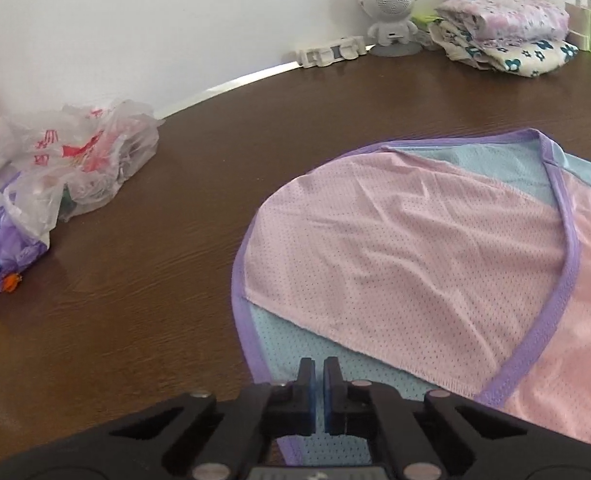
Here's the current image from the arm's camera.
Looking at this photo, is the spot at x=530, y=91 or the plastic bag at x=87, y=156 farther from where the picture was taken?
the plastic bag at x=87, y=156

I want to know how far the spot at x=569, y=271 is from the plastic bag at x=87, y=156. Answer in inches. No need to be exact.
about 20 in

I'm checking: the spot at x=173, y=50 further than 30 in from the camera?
no

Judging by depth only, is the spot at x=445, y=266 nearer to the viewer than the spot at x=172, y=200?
yes

